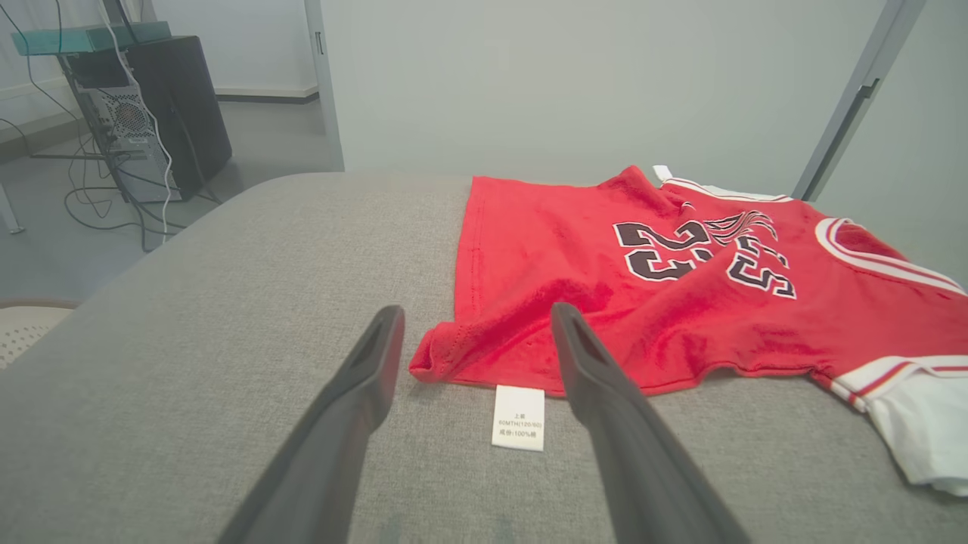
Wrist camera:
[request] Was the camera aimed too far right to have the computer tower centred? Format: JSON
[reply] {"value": "yes"}
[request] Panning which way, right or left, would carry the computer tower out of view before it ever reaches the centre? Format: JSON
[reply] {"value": "right"}
